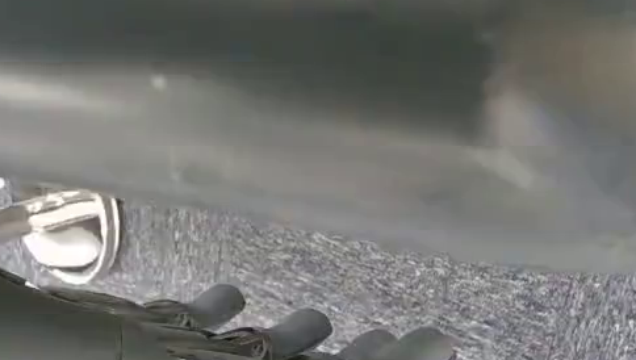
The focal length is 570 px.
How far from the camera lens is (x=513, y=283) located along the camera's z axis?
2.173 feet

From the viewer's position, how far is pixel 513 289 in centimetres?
66.4

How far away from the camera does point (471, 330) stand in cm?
70.3

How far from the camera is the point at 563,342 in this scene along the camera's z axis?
649 mm

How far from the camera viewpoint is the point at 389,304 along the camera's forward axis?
0.755 metres
